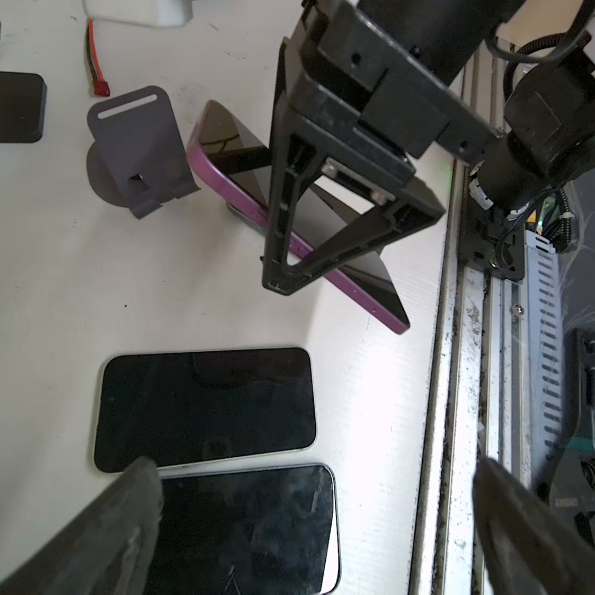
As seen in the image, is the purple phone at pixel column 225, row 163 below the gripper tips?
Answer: No.
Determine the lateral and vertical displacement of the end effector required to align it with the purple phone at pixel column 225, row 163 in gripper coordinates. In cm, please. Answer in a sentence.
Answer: To center the purple phone at pixel column 225, row 163 on the tool axis, the gripper moves 3.6 cm to the left and 6.2 cm up.
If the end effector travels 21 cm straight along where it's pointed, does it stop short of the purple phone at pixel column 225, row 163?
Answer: No.
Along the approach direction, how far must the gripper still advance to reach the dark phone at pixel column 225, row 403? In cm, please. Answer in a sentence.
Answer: Counting only the direction the gripper points, the dark phone at pixel column 225, row 403 is ahead of the jaw tips by 12.7 cm.
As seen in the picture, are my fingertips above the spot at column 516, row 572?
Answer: Yes.
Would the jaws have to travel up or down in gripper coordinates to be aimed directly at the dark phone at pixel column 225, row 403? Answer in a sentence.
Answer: In the end effector's frame, the vertical direction toward the dark phone at pixel column 225, row 403 is down.
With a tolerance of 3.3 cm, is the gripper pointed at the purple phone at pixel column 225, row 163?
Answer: No.
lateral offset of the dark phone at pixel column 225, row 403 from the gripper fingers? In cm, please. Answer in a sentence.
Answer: Laterally, the dark phone at pixel column 225, row 403 lies away from the gripper tips by 6.4 cm to the left.
